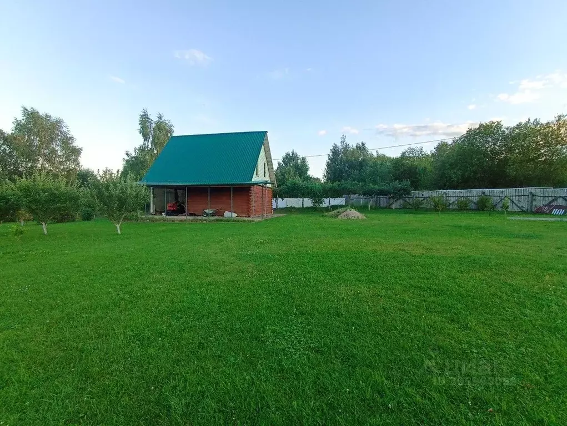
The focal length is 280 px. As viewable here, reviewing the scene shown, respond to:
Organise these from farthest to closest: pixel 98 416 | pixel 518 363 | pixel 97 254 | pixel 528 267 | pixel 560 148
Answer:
pixel 560 148 → pixel 97 254 → pixel 528 267 → pixel 518 363 → pixel 98 416

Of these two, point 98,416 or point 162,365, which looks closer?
point 98,416

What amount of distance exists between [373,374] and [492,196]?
85.9 feet

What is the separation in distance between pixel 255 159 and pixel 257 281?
15.7 m

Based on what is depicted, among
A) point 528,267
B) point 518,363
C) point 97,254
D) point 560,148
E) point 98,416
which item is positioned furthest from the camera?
point 560,148

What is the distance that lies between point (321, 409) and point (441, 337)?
158 cm

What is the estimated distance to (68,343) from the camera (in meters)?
2.92

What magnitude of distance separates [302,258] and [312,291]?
2181 mm

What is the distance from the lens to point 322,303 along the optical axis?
376 cm

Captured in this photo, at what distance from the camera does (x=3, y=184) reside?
12898 millimetres

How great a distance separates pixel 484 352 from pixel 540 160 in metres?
29.5

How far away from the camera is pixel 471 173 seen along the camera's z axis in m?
27.1

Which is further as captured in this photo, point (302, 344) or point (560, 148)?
point (560, 148)

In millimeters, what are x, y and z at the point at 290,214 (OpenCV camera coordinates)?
(576, 168, 23906)

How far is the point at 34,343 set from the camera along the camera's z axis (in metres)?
2.92

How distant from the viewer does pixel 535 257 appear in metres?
6.05

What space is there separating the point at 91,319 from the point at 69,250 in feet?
18.7

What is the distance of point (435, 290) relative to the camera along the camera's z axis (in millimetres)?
4141

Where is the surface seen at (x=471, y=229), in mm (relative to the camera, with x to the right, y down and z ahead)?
(7485, 651, 11000)

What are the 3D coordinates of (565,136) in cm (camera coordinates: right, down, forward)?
(2356, -638, 2311)

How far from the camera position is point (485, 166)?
87.0 feet

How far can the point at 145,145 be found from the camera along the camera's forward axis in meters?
35.8

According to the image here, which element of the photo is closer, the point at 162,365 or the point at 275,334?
the point at 162,365
